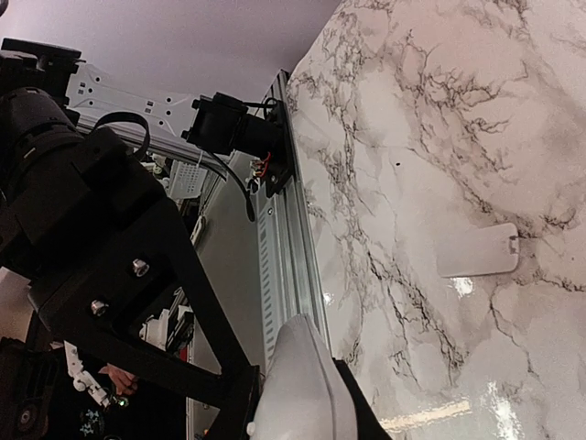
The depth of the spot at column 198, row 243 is 86.1 cm.
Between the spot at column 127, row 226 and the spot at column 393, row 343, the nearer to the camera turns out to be the spot at column 127, row 226.
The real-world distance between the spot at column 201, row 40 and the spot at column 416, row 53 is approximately 46.2 cm.
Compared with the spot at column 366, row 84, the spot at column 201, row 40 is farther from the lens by 23.1 cm.
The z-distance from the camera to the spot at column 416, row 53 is 25.5 cm.
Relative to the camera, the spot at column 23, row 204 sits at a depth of 7.8 cm.
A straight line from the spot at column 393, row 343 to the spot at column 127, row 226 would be 19.0 cm long.
